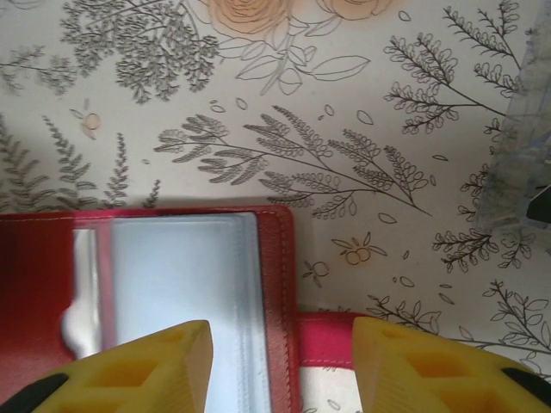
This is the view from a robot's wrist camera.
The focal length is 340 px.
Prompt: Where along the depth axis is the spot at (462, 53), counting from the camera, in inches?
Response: About 4.4 in.

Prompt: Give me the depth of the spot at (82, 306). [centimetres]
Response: About 14.8 cm from the camera.

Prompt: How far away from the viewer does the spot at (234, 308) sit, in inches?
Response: It's about 5.3 in away.

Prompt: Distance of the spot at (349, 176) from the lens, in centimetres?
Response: It's 12.3 cm away.

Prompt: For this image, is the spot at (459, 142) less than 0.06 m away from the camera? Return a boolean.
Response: false

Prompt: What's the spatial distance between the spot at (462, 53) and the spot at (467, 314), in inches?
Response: Roughly 3.5 in in a straight line.

